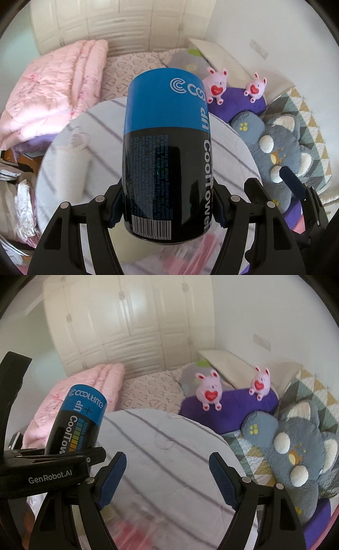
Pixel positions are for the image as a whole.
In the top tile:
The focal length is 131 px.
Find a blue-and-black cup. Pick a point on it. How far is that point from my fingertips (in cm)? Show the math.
Where the fingertips would meet: at (166, 173), depth ≈ 13.1 cm
Blue-and-black cup: at (167, 151), depth ≈ 7.2 cm
Forward = object depth - fingertip depth = 7.2 - 13.1 = -5.9 cm
Right of the fingertips ≈ 0.1 cm
Down from the fingertips ≈ -2.8 cm
Straight-line distance = √(forward² + right² + down²) = √((-5.9)² + 0.1² + (-2.8)²) = 6.5 cm
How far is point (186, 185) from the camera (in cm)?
7.0
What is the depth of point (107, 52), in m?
0.892
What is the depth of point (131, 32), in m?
1.185
